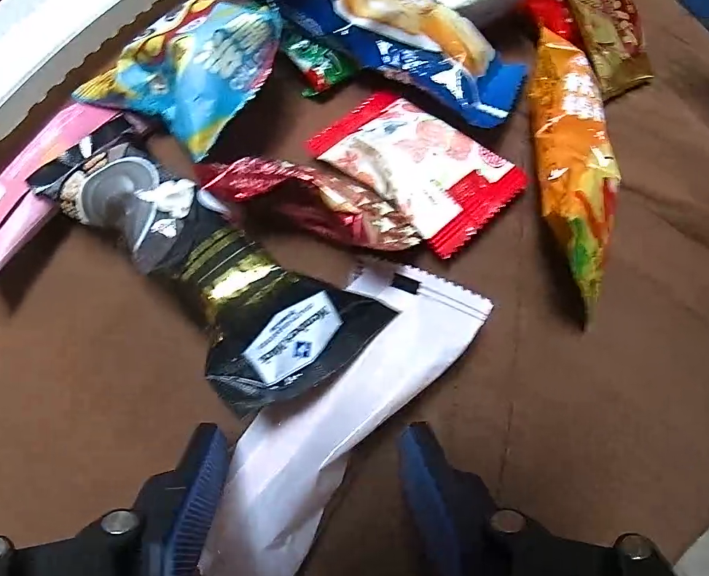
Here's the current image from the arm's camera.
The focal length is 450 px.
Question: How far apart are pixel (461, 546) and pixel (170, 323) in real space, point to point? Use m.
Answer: 0.118 m.

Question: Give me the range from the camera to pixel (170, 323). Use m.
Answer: 0.146 m.

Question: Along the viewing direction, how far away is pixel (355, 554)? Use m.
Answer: 0.116 m.

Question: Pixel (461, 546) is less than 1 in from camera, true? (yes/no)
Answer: No.

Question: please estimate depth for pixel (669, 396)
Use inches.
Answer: 4.9 in.

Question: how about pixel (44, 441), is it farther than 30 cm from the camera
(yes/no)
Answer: No.

